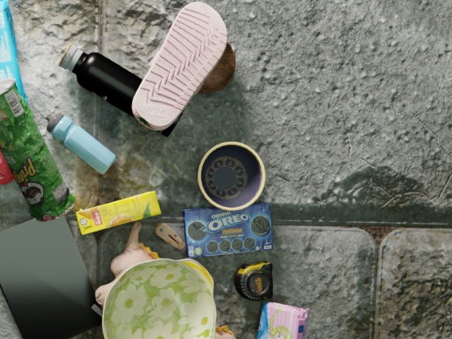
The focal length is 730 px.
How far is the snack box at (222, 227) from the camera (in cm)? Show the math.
Edge pixels: (184, 234), (272, 226)
Real span across the line of sight: about 15.0 cm
Span in the image = sqrt((272 - 184)^2 + (234 - 226)^2) = 88 px
Depth = focal length * real span / span in the image = 730 * 15.0 / 88 = 124.4 cm
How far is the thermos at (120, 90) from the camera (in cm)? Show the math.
Edge pixels: (63, 53), (177, 122)
Real span across the line of sight: about 21.7 cm
Span in the image = sqrt((177 - 63)^2 + (122 - 53)^2) = 133 px
Depth = focal length * real span / span in the image = 730 * 21.7 / 133 = 119.1 cm
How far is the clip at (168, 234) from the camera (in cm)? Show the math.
Edge pixels: (157, 224), (184, 249)
Real span across the line of sight: about 6.2 cm
Span in the image = sqrt((184 - 157)^2 + (249 - 224)^2) = 37 px
Depth = focal length * real span / span in the image = 730 * 6.2 / 37 = 122.3 cm
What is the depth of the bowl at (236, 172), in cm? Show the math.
Edge pixels: (231, 141), (231, 210)
Real span across the line of sight: about 11.6 cm
Span in the image = 210 - 141 = 69 px
Depth = focal length * real span / span in the image = 730 * 11.6 / 69 = 122.7 cm
